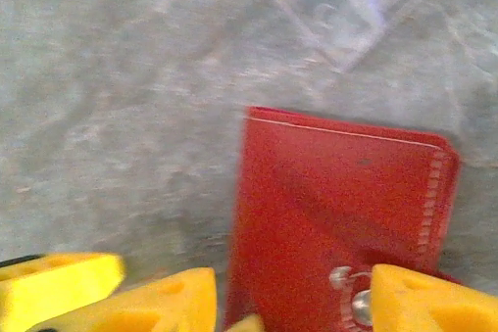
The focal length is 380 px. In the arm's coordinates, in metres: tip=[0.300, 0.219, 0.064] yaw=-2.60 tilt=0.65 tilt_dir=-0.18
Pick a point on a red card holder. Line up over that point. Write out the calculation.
Red card holder: at (348, 196)
Where the gripper would land: (351, 239)
Offset right in the image ≈ -0.002 m
Offset up in the image ≈ 0.014 m
Image right, in the arm's axes = (cos(yaw), sin(yaw)) = (cos(-2.60), sin(-2.60)) = (-0.857, -0.516)
Image up, in the arm's axes = (-sin(yaw), cos(yaw)) = (0.516, -0.857)
Move = offset right * image right + offset up * image up = -0.002 * (-0.857, -0.516) + 0.014 * (0.516, -0.857) = (0.009, -0.011) m
New position = tip + move = (0.300, 0.219) + (0.009, -0.011) = (0.309, 0.208) m
Distance to move = sqrt(0.009^2 + (-0.011)^2) = 0.014 m
Lined up already (within 0.02 m)? 0.014 < 0.02, so yes
